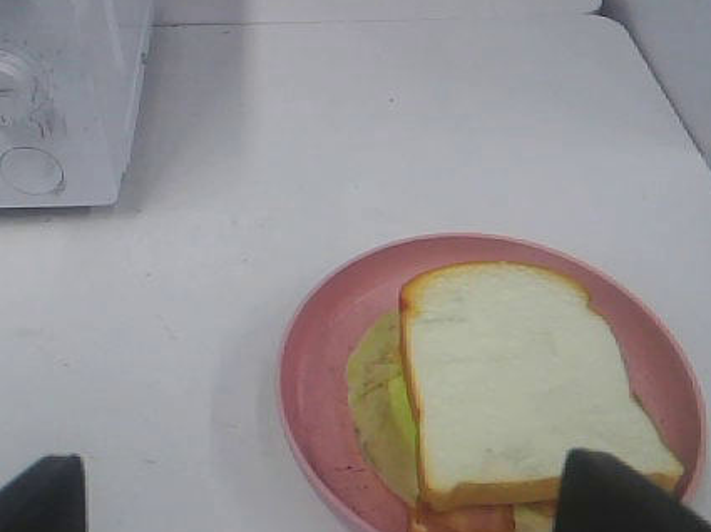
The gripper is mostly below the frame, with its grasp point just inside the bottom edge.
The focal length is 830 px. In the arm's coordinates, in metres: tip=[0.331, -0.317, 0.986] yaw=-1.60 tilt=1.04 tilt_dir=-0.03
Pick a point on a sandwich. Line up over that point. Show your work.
Sandwich: at (514, 377)
Spot straight below the gripper: below the picture
Offset right in the picture ~ 0.099 m
Offset up in the picture ~ 0.164 m
Picture right, in the arm's axes = (cos(yaw), sin(yaw)) = (cos(-1.60), sin(-1.60)) = (-0.029, -1.000)
Picture up, in the arm's axes = (-sin(yaw), cos(yaw)) = (1.000, -0.029)
Move = offset right * picture right + offset up * picture up = 0.099 * (-0.029, -1.000) + 0.164 * (1.000, -0.029) = (0.161, -0.104) m
New position = tip + move = (0.331, -0.317) + (0.161, -0.104) = (0.492, -0.421) m
Distance to move = sqrt(0.161**2 + (-0.104)**2) = 0.192 m
Lined up to begin with (within 0.02 m)? 0.192 >= 0.02, so no
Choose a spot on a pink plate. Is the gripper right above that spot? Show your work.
Pink plate: at (318, 427)
Spot straight below the gripper: below the picture
Offset right in the picture ~ 0.010 m
Offset up in the picture ~ 0.164 m
Picture right, in the arm's axes = (cos(yaw), sin(yaw)) = (cos(-1.60), sin(-1.60)) = (-0.029, -1.000)
Picture up, in the arm's axes = (-sin(yaw), cos(yaw)) = (1.000, -0.029)
Move = offset right * picture right + offset up * picture up = 0.010 * (-0.029, -1.000) + 0.164 * (1.000, -0.029) = (0.164, -0.015) m
New position = tip + move = (0.331, -0.317) + (0.164, -0.015) = (0.495, -0.332) m
Distance to move = sqrt(0.164**2 + (-0.015)**2) = 0.165 m
Lined up (within 0.02 m)? 0.165 >= 0.02, so no
